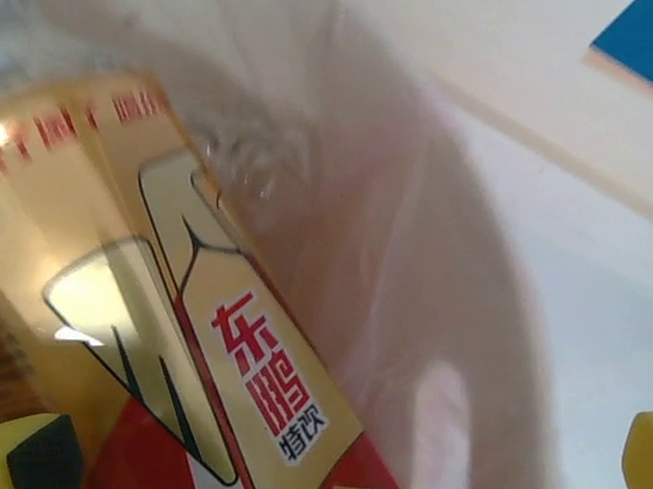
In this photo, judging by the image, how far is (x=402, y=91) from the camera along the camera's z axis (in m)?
0.557

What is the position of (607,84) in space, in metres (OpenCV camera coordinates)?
(0.263, -0.150, 0.502)

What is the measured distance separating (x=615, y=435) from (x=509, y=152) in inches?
11.30

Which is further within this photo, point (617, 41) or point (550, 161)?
point (550, 161)

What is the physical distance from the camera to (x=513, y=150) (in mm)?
575

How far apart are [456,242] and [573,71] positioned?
0.642 feet

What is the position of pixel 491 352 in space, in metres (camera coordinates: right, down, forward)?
(0.141, 0.093, 0.468)

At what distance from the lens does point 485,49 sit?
52.1 cm

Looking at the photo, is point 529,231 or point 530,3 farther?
point 529,231

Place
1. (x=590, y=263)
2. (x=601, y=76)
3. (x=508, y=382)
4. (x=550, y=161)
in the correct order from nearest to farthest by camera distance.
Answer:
(x=508, y=382) < (x=601, y=76) < (x=590, y=263) < (x=550, y=161)

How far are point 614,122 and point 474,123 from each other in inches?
5.31

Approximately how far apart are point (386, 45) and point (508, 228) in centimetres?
22.4

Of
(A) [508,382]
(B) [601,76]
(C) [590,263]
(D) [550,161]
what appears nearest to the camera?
(A) [508,382]

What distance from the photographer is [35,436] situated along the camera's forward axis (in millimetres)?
85

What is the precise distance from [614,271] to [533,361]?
15.3 centimetres

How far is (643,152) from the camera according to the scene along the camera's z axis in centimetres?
54.4

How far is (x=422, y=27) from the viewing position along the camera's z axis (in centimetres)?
52.8

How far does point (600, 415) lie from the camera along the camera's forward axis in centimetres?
47.7

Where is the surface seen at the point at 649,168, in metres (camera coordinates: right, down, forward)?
(0.335, -0.079, 0.556)

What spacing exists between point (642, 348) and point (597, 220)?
138 millimetres

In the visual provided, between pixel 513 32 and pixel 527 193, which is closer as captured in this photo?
pixel 513 32

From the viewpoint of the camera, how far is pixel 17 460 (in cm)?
8.0

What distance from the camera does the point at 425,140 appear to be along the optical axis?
0.541m
